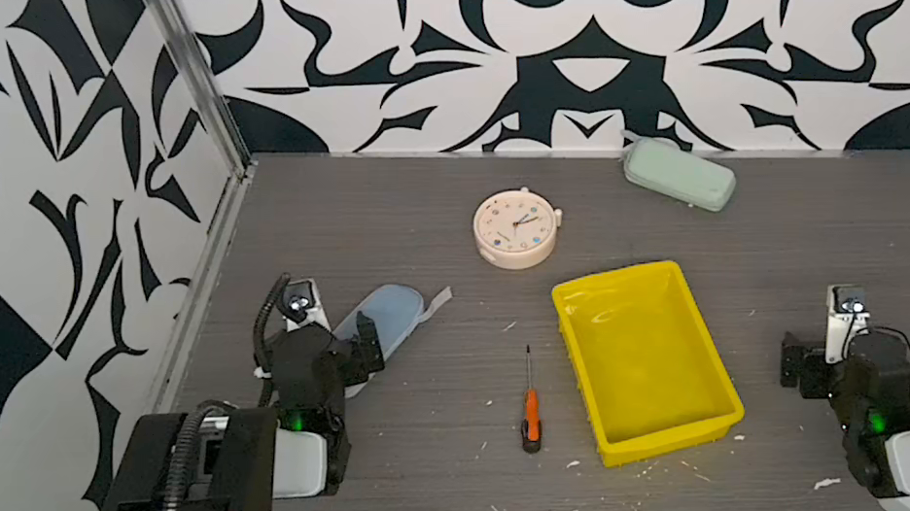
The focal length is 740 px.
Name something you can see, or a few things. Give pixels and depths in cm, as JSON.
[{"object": "green glasses case", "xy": [658, 166], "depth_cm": 119.3}, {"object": "yellow plastic bin", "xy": [653, 378], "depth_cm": 98.7}, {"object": "blue glasses case", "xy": [396, 310], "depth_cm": 101.8}]
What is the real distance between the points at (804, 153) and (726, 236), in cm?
25.3
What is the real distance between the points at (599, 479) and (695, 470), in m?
0.118
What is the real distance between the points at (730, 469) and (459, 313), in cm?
41.4
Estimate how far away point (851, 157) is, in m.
1.261
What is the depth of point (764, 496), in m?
0.881
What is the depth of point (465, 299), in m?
1.052
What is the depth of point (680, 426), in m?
0.853
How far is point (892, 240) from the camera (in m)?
1.132
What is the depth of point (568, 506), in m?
0.872
